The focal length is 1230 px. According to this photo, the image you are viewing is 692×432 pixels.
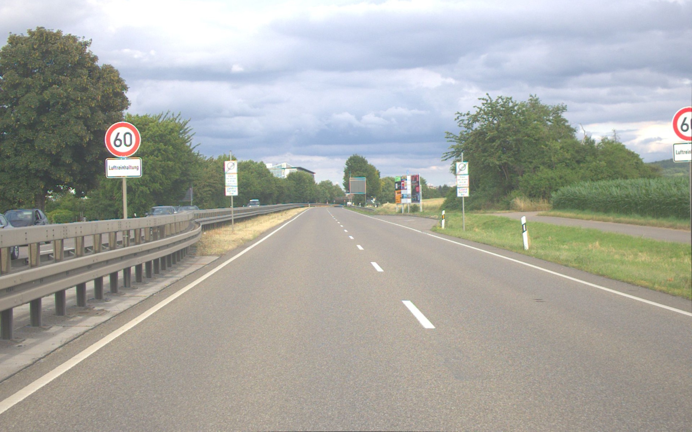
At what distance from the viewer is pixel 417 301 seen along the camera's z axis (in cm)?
1838

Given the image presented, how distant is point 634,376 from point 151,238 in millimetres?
13032

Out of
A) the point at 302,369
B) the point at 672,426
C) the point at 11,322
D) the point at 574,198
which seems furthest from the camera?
the point at 574,198

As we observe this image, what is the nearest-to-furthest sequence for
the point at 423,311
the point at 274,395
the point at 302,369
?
1. the point at 274,395
2. the point at 302,369
3. the point at 423,311

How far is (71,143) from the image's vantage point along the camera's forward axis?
79.9m

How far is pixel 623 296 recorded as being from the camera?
19.3 metres

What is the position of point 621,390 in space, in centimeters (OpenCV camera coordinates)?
(222, 142, 986)

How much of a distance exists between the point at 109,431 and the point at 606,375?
15.2 feet

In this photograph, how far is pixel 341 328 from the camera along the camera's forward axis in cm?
1452

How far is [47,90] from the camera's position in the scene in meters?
80.0

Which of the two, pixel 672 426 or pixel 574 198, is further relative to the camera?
pixel 574 198

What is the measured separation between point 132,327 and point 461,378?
5266 millimetres

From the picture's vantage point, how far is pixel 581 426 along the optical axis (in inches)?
328

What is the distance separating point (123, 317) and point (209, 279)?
24.2 feet

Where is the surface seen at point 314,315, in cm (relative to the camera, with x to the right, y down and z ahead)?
(-38, 135, 1606)

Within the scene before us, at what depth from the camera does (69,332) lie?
1394 cm

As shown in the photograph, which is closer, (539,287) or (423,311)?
(423,311)

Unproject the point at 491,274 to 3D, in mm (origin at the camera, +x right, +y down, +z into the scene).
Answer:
(3006, 1273, 25049)

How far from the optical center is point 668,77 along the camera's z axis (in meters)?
21.1

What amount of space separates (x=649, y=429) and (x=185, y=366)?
4542 mm

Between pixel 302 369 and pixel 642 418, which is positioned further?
pixel 302 369

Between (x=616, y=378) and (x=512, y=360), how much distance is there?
1.33 m

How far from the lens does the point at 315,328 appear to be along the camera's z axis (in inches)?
571
